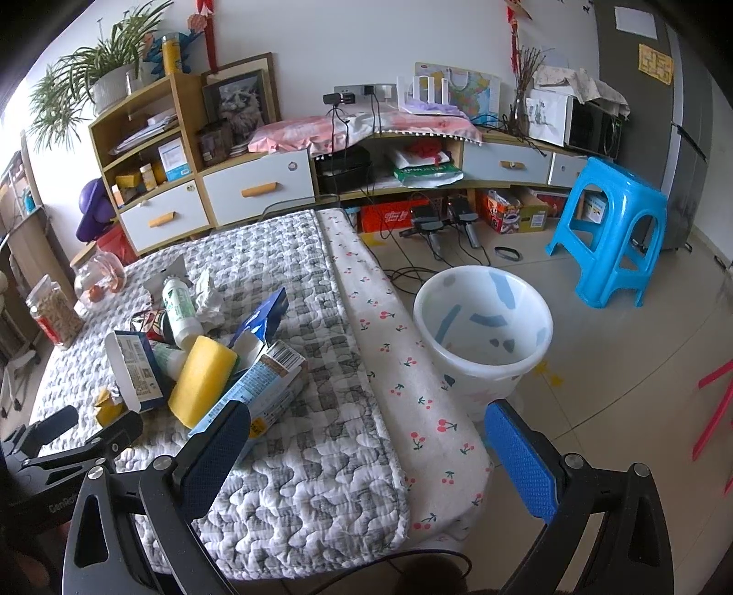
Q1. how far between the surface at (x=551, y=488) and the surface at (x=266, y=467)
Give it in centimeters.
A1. Best guess: 22.4 centimeters.

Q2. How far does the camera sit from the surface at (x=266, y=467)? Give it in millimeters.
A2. Somewhere near 212 millimeters.

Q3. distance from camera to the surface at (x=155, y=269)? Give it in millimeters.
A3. It's roughly 467 millimeters from the lens.

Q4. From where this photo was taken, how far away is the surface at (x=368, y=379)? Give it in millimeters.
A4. Estimated at 280 millimeters.

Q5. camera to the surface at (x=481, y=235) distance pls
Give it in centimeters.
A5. Looks like 105.5 centimeters.

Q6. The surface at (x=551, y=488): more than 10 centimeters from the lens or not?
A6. no

